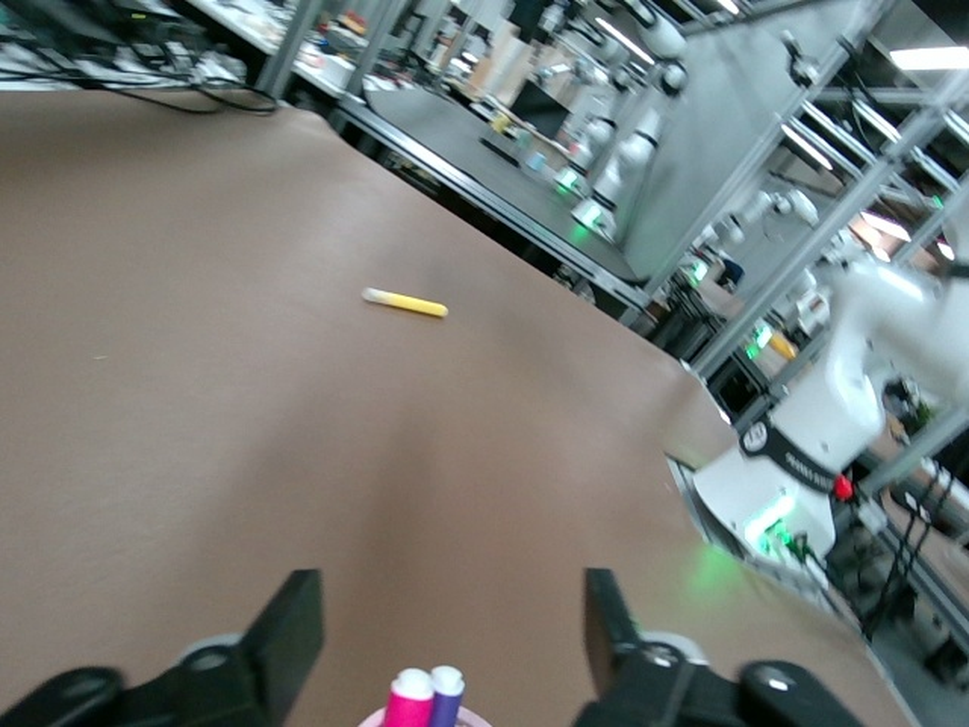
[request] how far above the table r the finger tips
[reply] 7.0 inches
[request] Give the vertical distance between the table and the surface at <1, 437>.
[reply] 0.0 inches
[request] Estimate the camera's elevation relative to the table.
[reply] 11.6 inches
